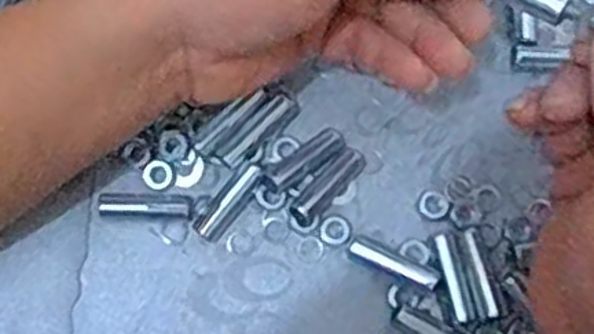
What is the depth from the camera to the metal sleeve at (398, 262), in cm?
37.7
